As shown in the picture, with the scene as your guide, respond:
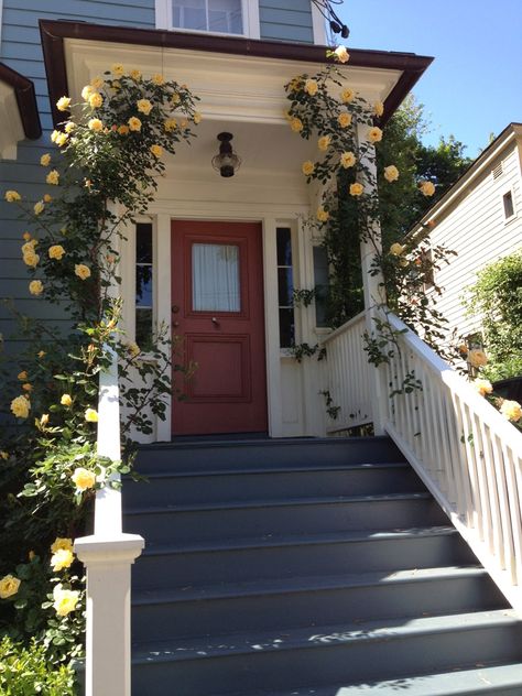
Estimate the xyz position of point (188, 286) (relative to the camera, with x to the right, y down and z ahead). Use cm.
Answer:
(-58, -49, 480)

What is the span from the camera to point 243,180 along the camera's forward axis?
4918mm

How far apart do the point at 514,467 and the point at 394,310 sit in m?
1.53

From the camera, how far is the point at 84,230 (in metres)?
3.49

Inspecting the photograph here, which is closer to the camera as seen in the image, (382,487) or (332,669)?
(332,669)

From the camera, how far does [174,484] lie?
124 inches

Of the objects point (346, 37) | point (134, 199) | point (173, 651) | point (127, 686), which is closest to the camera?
point (127, 686)

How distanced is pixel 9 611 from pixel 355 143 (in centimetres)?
336

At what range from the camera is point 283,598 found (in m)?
2.55

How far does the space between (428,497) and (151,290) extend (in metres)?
2.64

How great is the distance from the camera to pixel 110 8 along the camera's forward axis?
16.6 feet

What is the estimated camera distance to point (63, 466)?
2.34m

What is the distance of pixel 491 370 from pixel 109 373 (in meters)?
7.03

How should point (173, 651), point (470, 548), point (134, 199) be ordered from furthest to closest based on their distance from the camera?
1. point (134, 199)
2. point (470, 548)
3. point (173, 651)

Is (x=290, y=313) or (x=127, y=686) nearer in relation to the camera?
(x=127, y=686)

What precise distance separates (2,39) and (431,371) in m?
4.30

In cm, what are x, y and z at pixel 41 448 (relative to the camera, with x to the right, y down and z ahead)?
(-107, 49, 290)

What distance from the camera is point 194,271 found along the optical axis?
485 centimetres

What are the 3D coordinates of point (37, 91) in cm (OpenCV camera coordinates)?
(-177, -203, 473)

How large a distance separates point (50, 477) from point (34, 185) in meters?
2.96

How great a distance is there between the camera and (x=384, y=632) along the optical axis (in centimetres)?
240

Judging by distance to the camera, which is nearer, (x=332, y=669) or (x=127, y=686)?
(x=127, y=686)

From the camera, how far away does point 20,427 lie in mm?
3816
